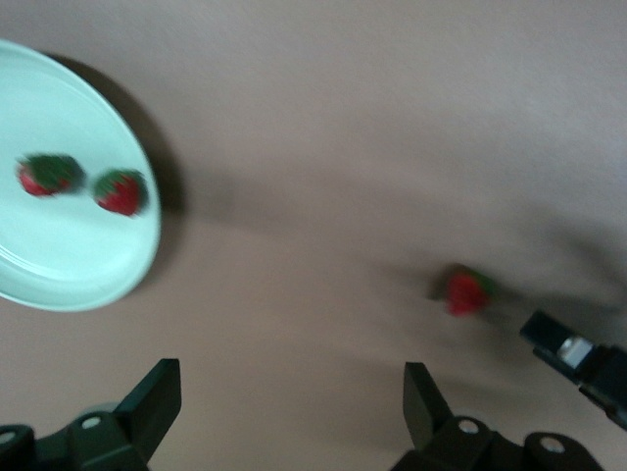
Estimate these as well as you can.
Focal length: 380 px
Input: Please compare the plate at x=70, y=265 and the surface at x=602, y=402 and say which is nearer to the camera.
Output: The surface at x=602, y=402
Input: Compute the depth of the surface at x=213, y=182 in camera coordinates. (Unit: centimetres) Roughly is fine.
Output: 29 centimetres
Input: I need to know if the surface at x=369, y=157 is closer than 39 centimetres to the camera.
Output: Yes
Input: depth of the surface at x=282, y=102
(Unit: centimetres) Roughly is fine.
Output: 26 centimetres
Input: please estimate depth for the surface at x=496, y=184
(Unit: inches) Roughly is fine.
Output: 11 inches
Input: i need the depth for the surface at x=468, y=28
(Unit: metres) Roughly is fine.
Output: 0.24 metres
